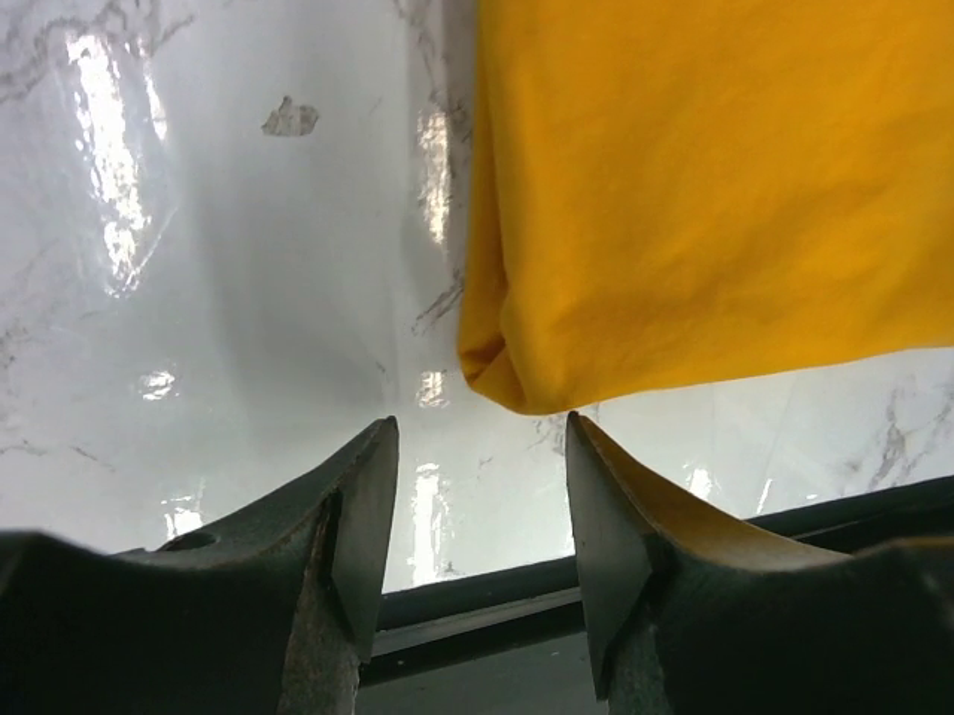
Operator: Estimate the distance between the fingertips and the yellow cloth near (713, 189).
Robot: around 0.085 meters
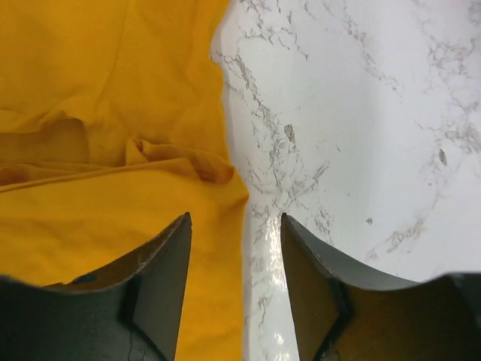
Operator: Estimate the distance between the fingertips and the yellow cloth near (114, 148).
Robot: around 0.112 meters
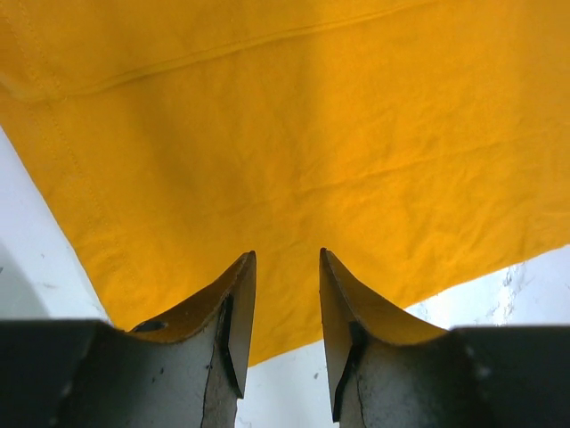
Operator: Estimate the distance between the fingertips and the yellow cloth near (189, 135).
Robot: around 0.080 meters
